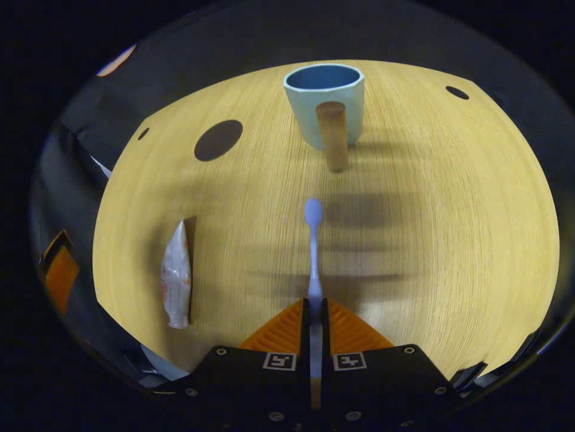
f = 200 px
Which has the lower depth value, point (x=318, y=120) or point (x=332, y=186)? Point (x=318, y=120), I think.
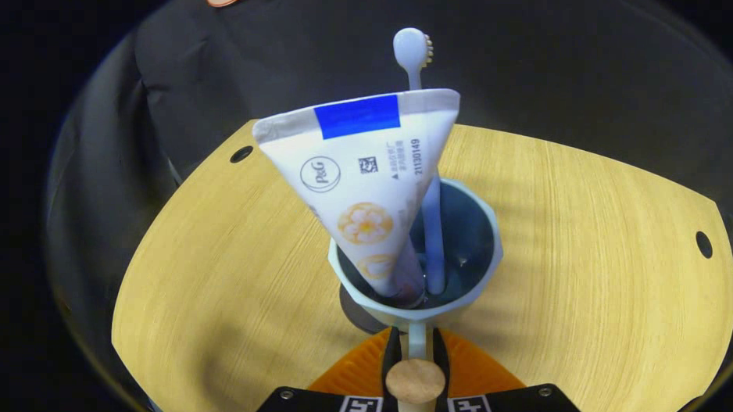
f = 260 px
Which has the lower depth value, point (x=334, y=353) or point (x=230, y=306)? Point (x=334, y=353), I think.
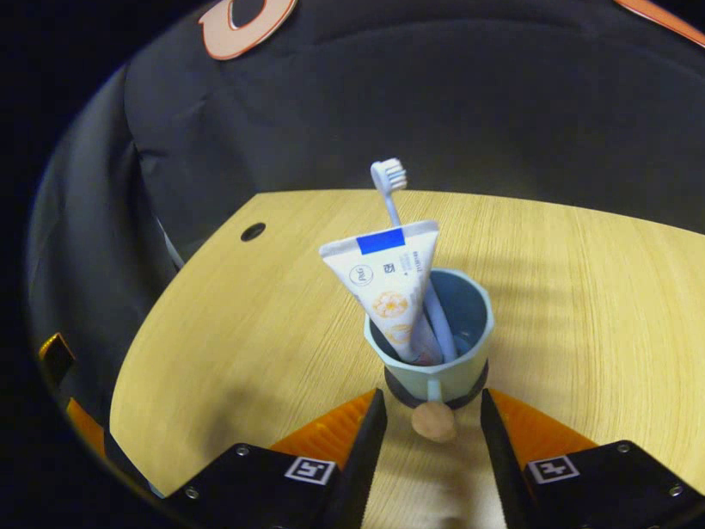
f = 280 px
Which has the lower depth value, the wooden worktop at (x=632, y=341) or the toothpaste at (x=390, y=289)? The toothpaste, I think.
